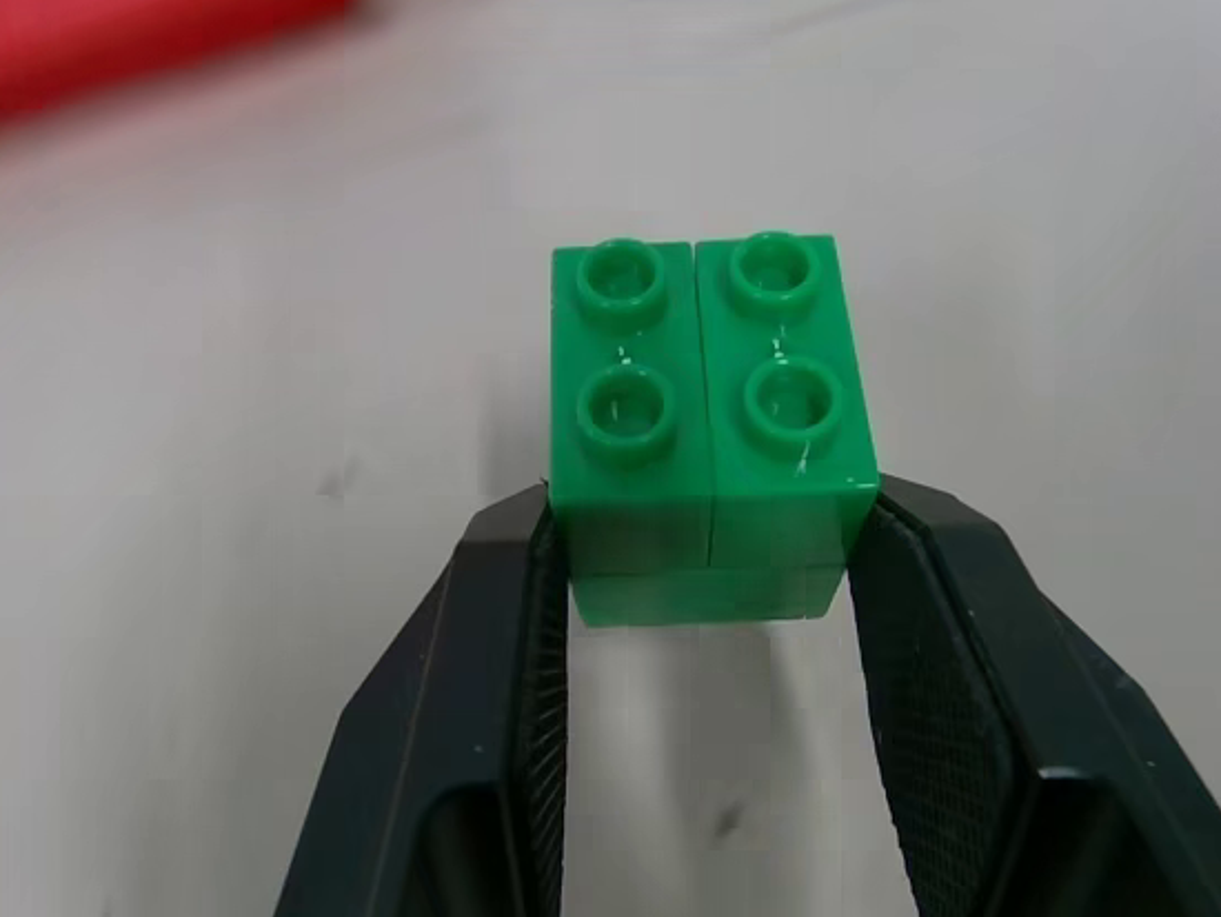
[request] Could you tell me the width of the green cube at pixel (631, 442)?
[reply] About 1.6 cm
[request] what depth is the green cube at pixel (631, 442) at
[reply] About 8.6 cm
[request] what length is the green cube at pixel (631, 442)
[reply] About 3.7 cm
